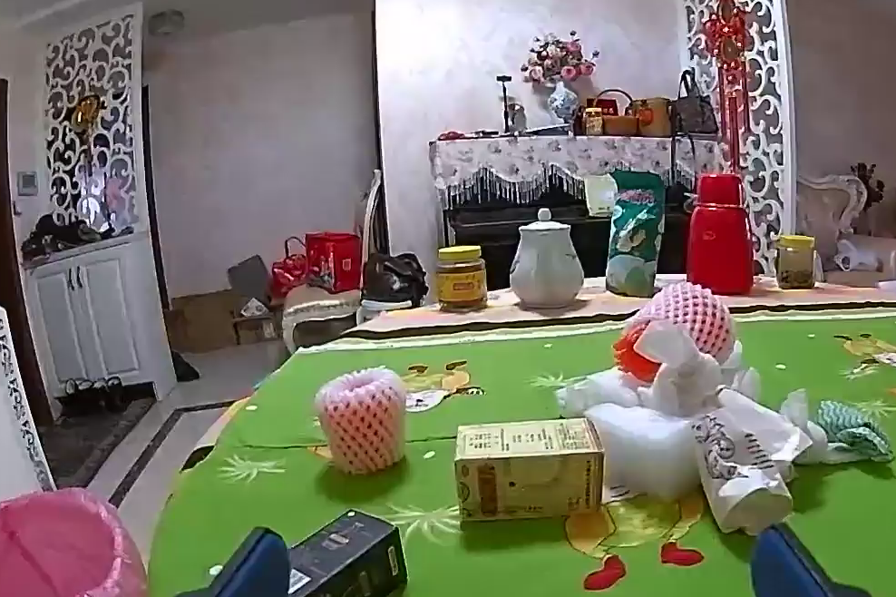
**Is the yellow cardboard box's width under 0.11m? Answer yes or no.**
yes

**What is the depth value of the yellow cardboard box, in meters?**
roughly 0.359m

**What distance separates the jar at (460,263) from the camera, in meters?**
roughly 0.957m

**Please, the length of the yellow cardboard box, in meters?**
roughly 0.096m

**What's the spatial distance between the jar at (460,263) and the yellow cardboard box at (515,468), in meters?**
roughly 0.658m

